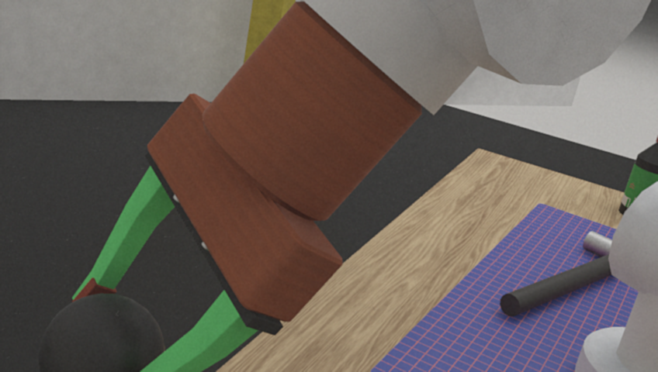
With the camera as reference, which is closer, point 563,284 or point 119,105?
point 563,284

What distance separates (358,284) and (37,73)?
3502 mm

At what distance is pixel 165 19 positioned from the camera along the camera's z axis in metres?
4.166

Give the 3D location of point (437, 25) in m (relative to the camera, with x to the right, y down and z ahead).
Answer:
(0.041, -0.060, 0.290)

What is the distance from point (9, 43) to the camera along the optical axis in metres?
3.784

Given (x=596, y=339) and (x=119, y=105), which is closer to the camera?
(x=596, y=339)

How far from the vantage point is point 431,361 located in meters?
0.709

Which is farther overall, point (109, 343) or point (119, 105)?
point (119, 105)

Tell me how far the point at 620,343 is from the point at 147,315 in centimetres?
50.4

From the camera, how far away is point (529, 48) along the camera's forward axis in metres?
0.284

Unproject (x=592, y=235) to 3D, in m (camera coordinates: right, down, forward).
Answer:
(0.348, 0.065, 1.022)

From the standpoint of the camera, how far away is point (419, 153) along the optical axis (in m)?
4.329

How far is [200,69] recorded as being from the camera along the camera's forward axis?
14.419ft

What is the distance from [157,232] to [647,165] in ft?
6.600

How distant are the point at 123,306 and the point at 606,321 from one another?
64.4 centimetres

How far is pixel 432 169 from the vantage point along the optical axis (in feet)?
13.499

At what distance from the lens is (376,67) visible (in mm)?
301
